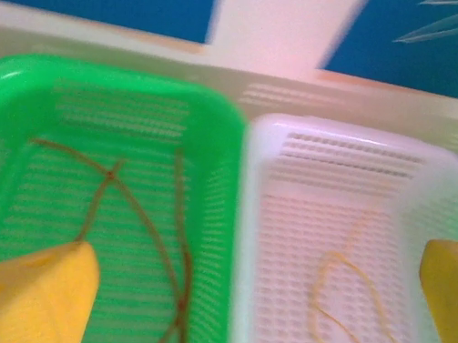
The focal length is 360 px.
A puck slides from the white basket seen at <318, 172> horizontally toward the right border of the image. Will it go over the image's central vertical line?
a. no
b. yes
a
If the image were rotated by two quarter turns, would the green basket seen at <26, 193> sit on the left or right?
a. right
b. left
a
